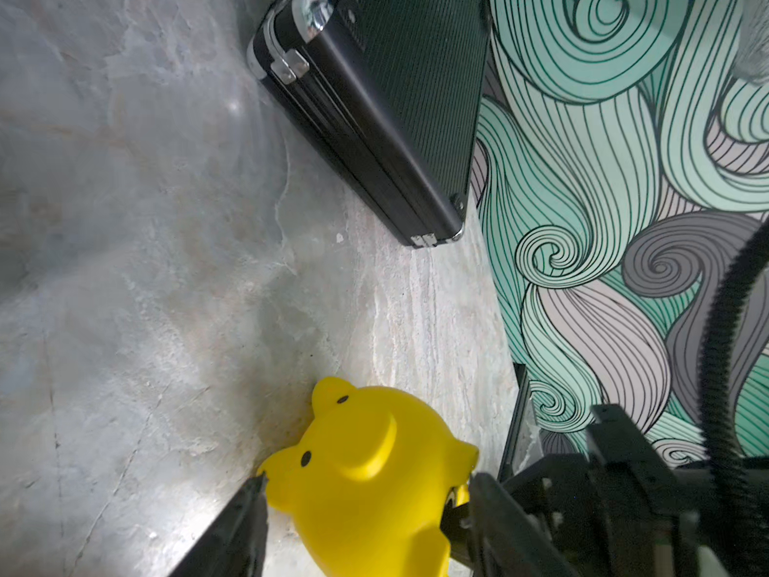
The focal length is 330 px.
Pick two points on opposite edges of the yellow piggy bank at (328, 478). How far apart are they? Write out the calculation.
Real span: about 10.9 cm
Edges: (261, 464), (445, 503)
Span in the image = sqrt((445 - 261)^2 + (503 - 464)^2) = 188 px
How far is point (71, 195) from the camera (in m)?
0.14
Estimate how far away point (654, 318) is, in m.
0.54
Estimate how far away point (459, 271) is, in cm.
45.6
